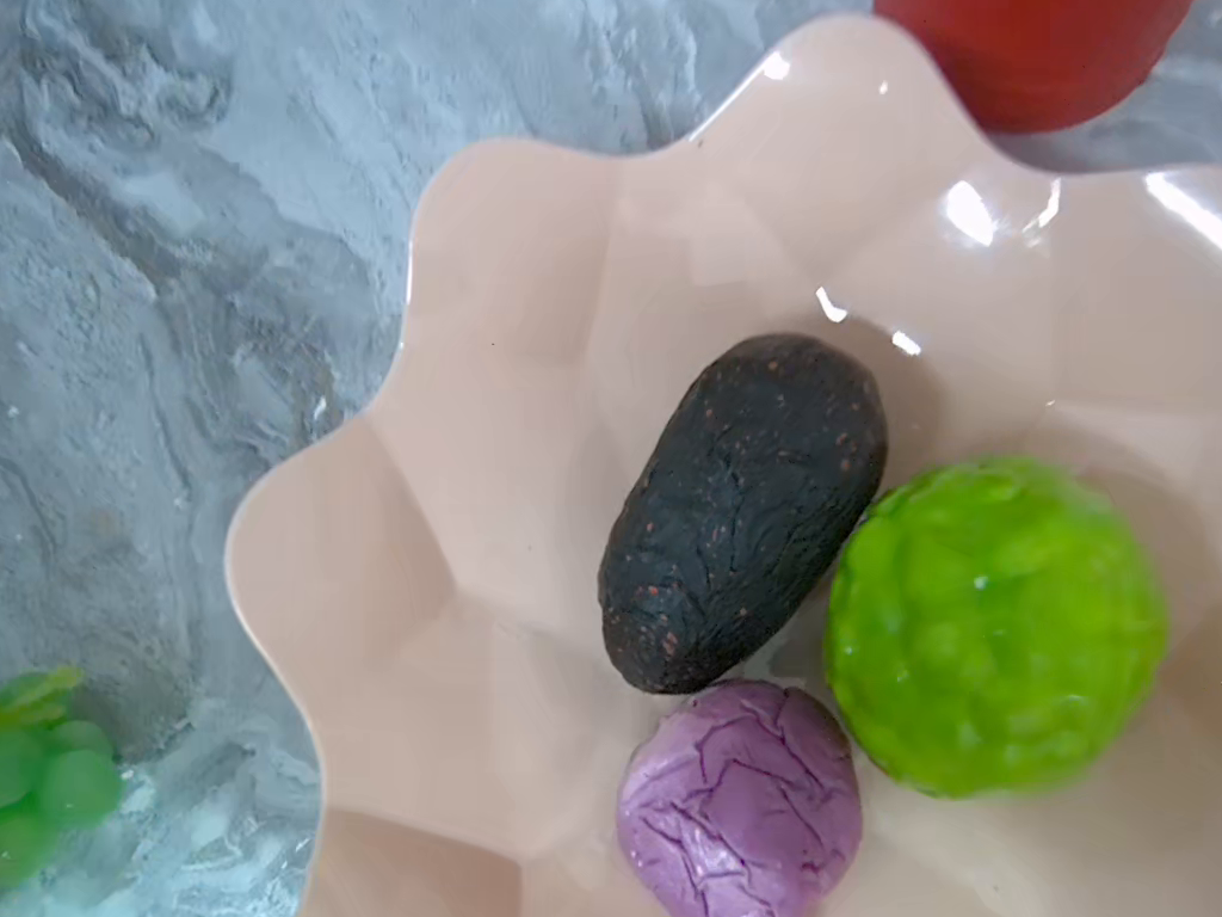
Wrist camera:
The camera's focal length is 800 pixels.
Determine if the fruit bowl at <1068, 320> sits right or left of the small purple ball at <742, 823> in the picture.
right
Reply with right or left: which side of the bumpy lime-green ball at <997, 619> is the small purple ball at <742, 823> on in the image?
left
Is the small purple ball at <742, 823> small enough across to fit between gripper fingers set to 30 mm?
no
